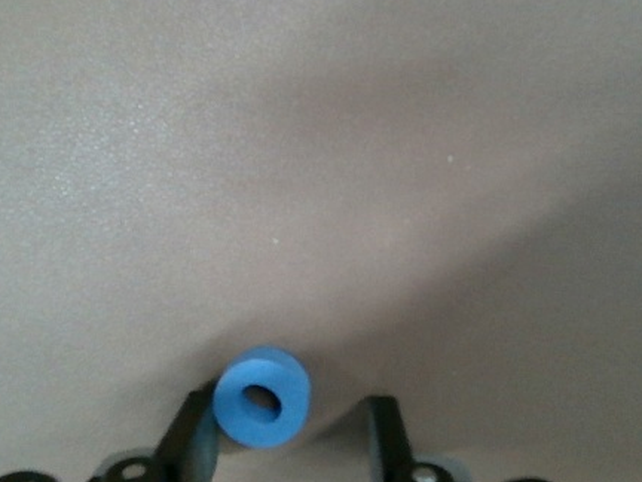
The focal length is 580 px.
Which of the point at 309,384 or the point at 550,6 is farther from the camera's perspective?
the point at 309,384

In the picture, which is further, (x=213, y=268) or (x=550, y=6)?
(x=213, y=268)

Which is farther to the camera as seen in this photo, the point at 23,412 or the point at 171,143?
the point at 23,412

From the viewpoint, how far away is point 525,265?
14.4 centimetres

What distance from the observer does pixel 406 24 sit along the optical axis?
13.3 centimetres

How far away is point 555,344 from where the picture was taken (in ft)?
0.488

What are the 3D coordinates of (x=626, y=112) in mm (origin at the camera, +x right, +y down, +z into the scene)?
(73, -31, 134)

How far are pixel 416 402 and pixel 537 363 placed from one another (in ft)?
0.109

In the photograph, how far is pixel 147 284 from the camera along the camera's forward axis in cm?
15.2

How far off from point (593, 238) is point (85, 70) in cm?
13.3

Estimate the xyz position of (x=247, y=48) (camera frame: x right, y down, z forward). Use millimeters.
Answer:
(-18, -46, 137)

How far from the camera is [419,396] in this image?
0.154m

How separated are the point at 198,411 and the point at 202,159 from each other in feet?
0.208

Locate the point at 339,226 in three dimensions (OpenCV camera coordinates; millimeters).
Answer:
(5, -4, 145)

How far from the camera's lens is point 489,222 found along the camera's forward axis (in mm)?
143

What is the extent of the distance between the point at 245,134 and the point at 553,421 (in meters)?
0.110

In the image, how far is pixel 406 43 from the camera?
0.440ft

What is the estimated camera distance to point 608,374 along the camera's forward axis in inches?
5.88

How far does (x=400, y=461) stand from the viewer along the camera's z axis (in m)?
0.124

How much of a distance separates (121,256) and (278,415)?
0.190 feet

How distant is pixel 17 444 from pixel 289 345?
84 mm
